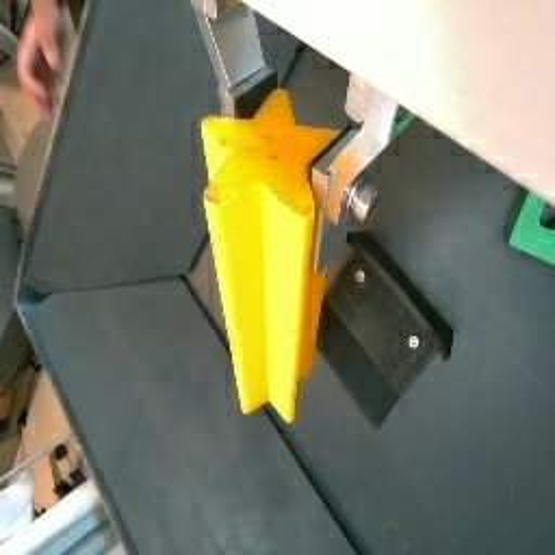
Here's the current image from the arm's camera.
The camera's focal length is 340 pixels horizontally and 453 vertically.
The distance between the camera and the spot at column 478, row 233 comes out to 32.6 centimeters.
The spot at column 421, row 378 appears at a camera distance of 36.3 centimeters.
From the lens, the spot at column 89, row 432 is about 44.4 centimeters away.
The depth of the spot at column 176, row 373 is 47.3 centimeters.
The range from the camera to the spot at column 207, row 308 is 50.7 centimeters.
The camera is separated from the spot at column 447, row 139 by 33.2 centimeters.
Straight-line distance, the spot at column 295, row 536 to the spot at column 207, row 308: 25.7 centimeters.
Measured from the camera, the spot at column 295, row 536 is 41.1 centimeters away.
